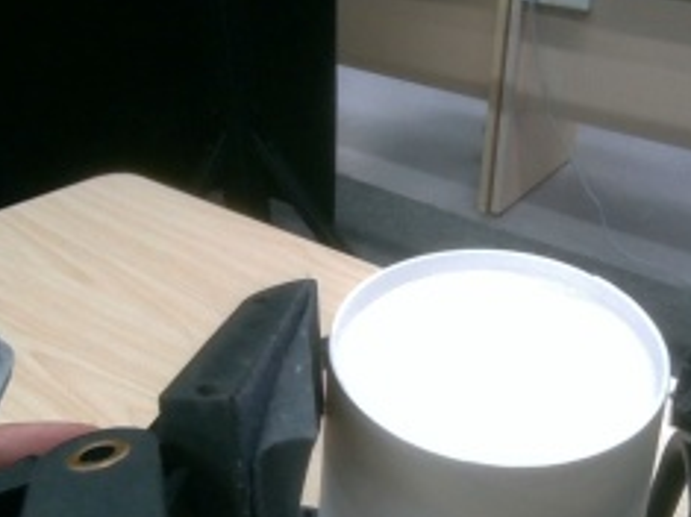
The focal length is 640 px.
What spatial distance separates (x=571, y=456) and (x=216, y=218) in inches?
15.30

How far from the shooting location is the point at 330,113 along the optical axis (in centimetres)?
131.6

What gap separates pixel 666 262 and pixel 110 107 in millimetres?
1249

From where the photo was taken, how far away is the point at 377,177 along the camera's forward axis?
1852mm

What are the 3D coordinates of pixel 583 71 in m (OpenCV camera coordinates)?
(0.524, -0.413, 1.357)

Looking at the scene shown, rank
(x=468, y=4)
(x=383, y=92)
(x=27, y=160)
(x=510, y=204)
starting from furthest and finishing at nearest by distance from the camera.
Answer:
(x=383, y=92), (x=510, y=204), (x=468, y=4), (x=27, y=160)

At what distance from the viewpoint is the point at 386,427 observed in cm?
7.7

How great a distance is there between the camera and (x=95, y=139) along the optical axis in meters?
1.32

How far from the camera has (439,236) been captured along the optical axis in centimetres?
155.7

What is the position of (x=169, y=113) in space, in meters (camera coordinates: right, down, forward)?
(-0.348, -0.294, 1.376)

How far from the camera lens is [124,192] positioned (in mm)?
475

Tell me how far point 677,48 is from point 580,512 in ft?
4.50

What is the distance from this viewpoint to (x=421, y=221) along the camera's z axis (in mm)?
1622

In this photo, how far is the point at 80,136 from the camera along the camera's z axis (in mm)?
1296

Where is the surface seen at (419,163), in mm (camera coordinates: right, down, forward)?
(226, -287, 1924)

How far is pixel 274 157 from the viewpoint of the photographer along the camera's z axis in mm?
1353

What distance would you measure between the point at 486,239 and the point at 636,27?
577mm

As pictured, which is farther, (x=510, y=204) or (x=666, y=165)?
(x=666, y=165)

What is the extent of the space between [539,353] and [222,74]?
1255mm

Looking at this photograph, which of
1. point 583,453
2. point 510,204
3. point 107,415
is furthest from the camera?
point 510,204

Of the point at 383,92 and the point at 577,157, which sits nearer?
the point at 577,157

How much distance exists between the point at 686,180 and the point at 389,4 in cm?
101.9
